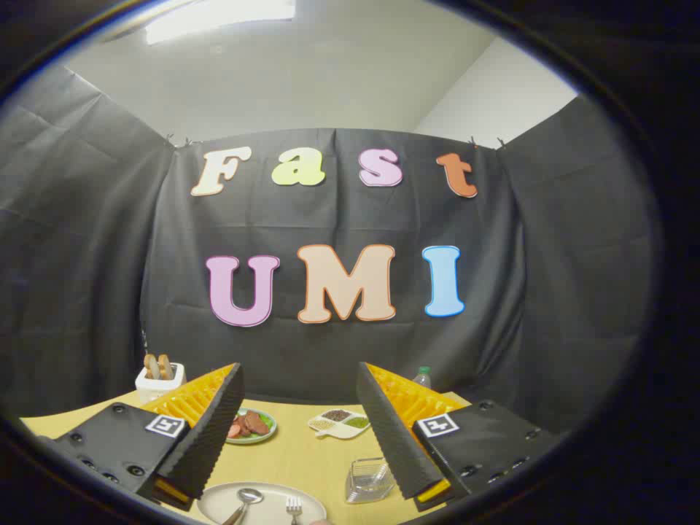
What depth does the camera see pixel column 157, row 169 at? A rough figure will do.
About 587 mm.
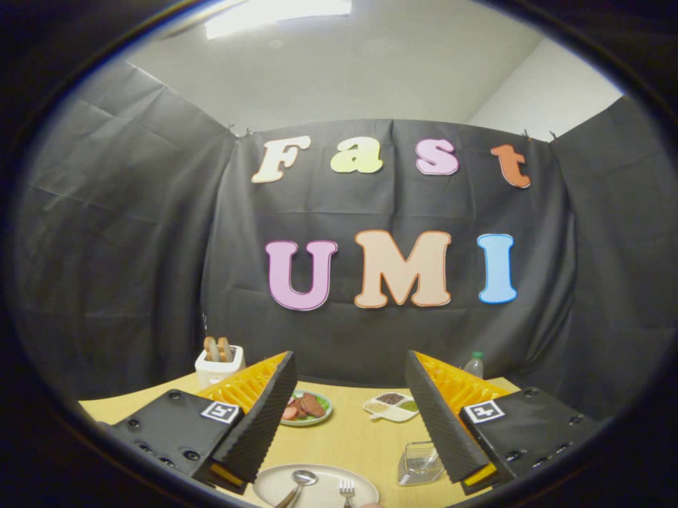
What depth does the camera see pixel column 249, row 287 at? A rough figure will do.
About 629 mm.
